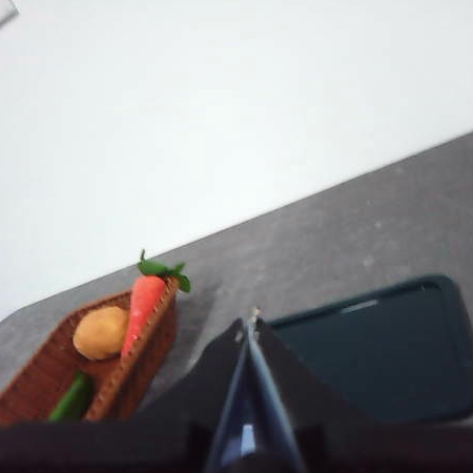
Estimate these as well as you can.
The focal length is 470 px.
### Point to any tray.
(397, 351)

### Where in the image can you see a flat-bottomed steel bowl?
not in view

